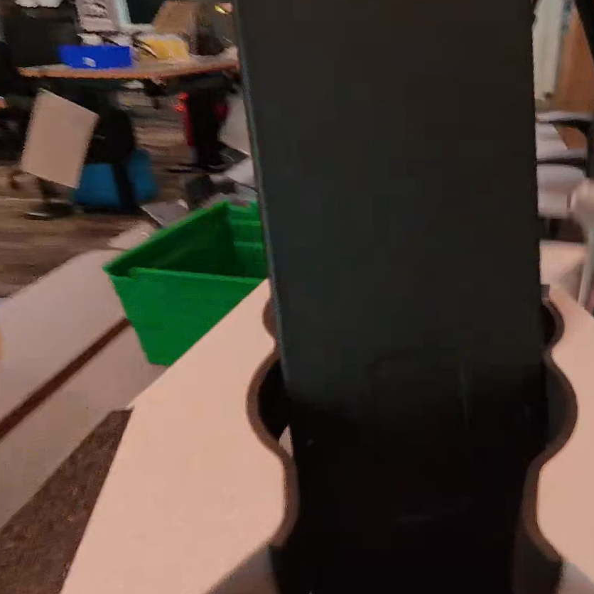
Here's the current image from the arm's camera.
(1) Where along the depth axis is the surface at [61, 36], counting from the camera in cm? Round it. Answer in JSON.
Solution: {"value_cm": 421}
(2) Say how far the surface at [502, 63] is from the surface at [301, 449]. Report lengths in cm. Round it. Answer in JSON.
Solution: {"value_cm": 7}
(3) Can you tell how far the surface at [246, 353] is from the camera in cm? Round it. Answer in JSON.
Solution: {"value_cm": 11}
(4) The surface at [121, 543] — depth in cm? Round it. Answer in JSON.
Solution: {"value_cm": 7}
